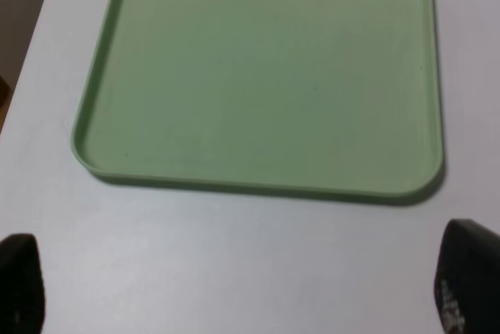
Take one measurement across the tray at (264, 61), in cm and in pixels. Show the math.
Real size: about 26.9 cm
Edges: (94, 58), (436, 58)
Size in pixels = 436 - 94 = 342 px
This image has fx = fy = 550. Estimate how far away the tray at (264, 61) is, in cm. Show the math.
Distance = focal length * real size / size in pixels = 550 * 26.9 / 342 = 43.3 cm
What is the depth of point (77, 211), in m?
0.401
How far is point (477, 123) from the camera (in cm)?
38.9
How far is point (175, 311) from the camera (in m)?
0.356
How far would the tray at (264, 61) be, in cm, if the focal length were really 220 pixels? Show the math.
Distance = focal length * real size / size in pixels = 220 * 26.9 / 342 = 17.3 cm
